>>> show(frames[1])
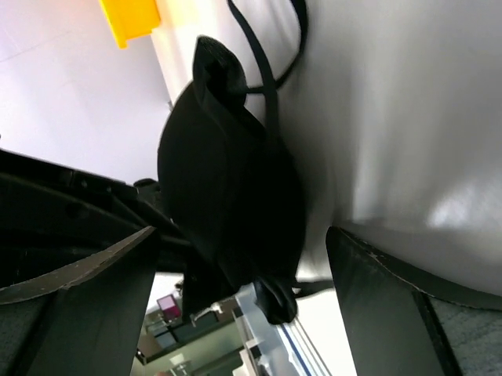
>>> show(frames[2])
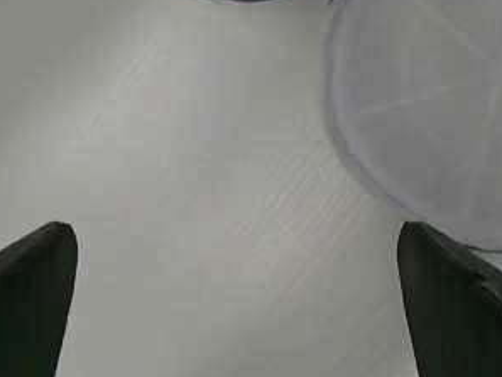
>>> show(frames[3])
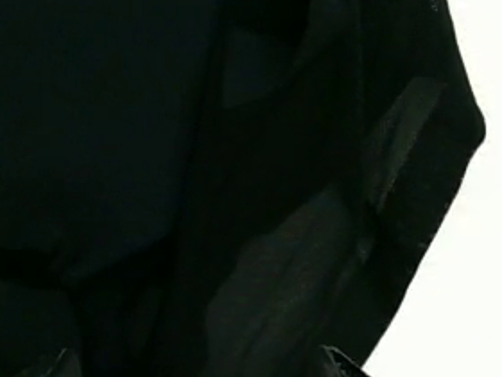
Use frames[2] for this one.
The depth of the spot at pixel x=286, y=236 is 33.8 centimetres.
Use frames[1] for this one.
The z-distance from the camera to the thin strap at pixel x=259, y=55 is 13.0 centimetres.
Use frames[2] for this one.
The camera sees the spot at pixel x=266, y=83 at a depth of 33.9 centimetres.
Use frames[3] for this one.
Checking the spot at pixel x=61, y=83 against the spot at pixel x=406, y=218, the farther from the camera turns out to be the spot at pixel x=406, y=218.
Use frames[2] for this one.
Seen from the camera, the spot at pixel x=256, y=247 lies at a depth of 34.4 centimetres.
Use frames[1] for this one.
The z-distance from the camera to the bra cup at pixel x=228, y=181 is 11.4 centimetres.
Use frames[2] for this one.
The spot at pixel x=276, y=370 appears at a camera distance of 34.2 centimetres.
